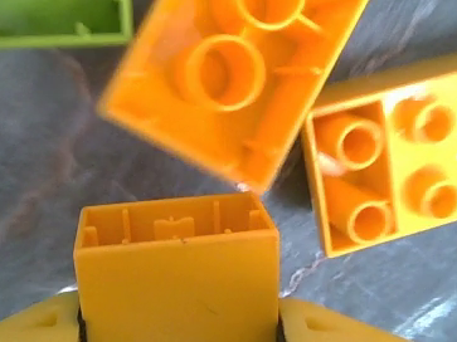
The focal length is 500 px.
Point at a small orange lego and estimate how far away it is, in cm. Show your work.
Position in the image: (178, 309)
Opposite edges: (81, 325), (279, 307)
Size in the image = sqrt((279 - 81)^2 + (325 - 307)^2) = 199 px
Physical size ≈ 3.3 cm
Distance = focal length * physical size / size in the image = 500 * 3.3 / 199 = 8.3 cm
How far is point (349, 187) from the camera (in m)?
0.101
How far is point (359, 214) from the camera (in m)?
0.103
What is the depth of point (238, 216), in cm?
9.1
